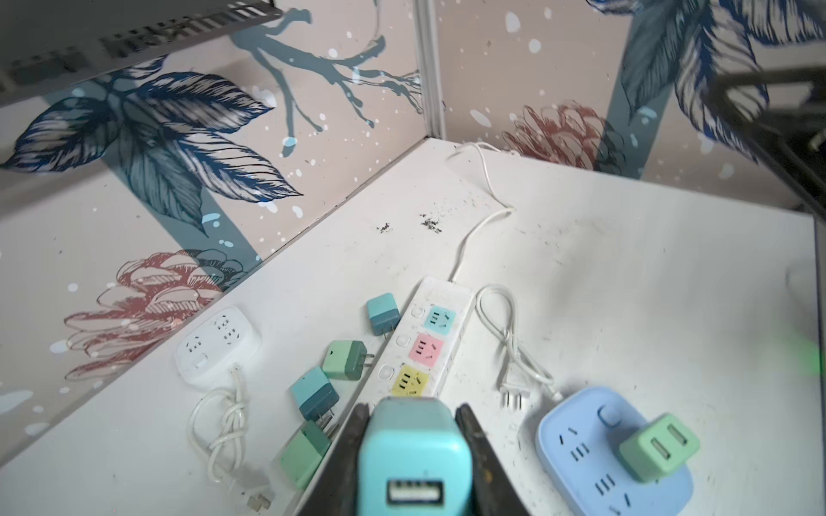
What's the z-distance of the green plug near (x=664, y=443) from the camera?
Estimated at 21.5 centimetres.
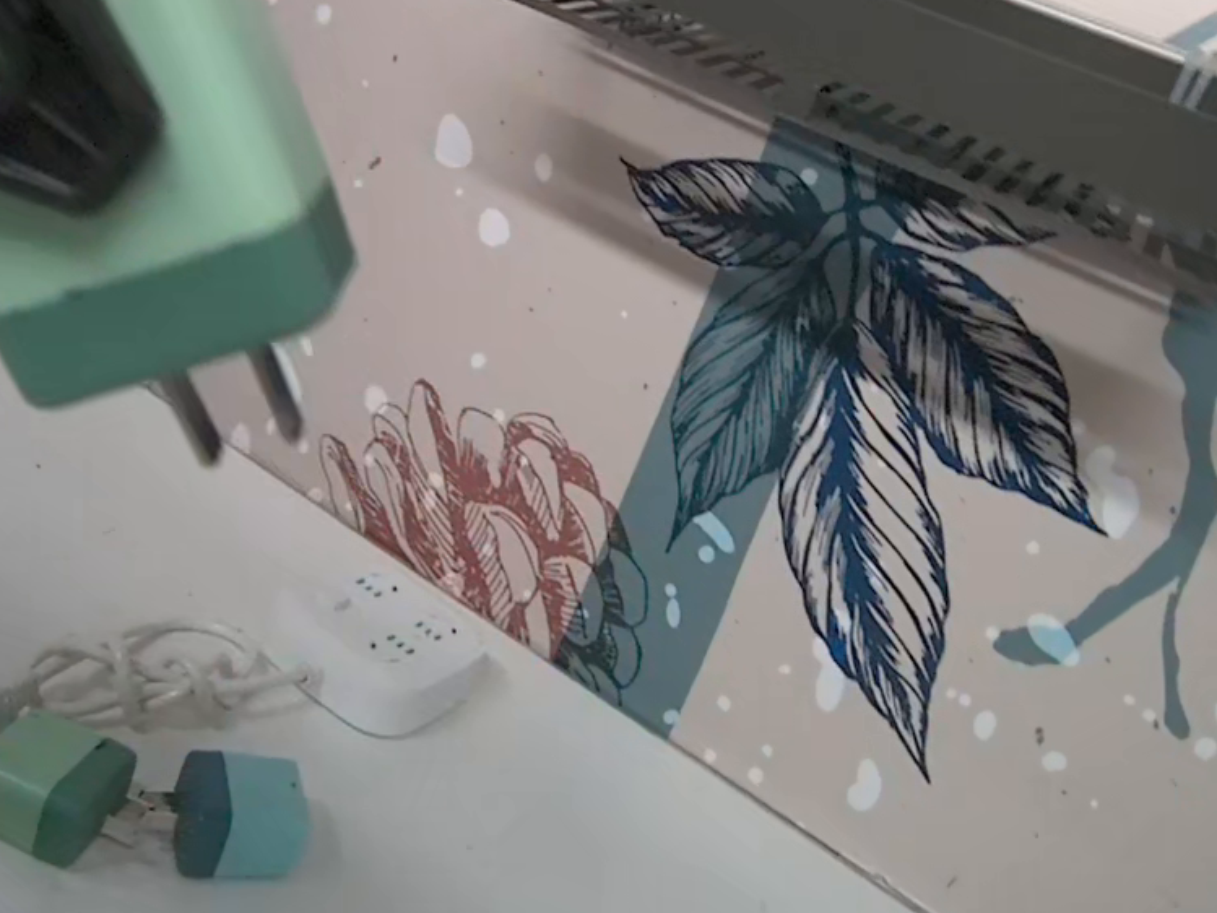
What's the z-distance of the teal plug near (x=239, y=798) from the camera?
Estimated at 42.2 centimetres.
